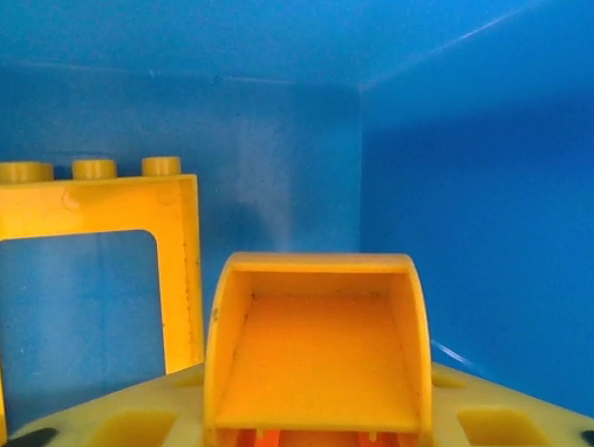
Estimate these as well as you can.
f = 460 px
<question>How far apart, point to point, are the orange-yellow curved brick at pixel (316, 365) and point (206, 74)?
1. 47.6 centimeters
2. 9.7 centimeters
3. 16.5 centimeters
4. 28.0 centimeters</question>
<answer>2. 9.7 centimeters</answer>
<question>How far is the orange-yellow curved brick at pixel (316, 365) from where the picture was taken?
1. 32.1 centimeters
2. 7.3 centimeters
3. 67.4 centimeters
4. 15.3 centimeters</question>
<answer>2. 7.3 centimeters</answer>
<question>Where along the depth axis is the yellow frame brick at pixel (83, 224), counting from the camera?
1. 7.0 centimeters
2. 13.1 centimeters</question>
<answer>2. 13.1 centimeters</answer>
<question>How much is the distance from the yellow frame brick at pixel (83, 224) to point (437, 289)?
1. 2.6 centimeters
2. 9.9 centimeters
3. 5.1 centimeters</question>
<answer>2. 9.9 centimeters</answer>
<question>Quick one: depth of point (411, 269)?
1. 3.8 centimeters
2. 7.0 centimeters</question>
<answer>2. 7.0 centimeters</answer>
<question>From where this photo was taken, how far away is point (531, 218)?
1. 17.8 centimeters
2. 8.8 centimeters
3. 12.5 centimeters
4. 6.2 centimeters</question>
<answer>2. 8.8 centimeters</answer>
<question>Distance of point (206, 74) from the lens?
1. 13.7 centimeters
2. 4.9 centimeters
3. 8.2 centimeters</question>
<answer>1. 13.7 centimeters</answer>
<question>Check whether the distance from the camera to point (301, 52) is below 30 centimeters.
1. Yes
2. No</question>
<answer>1. Yes</answer>
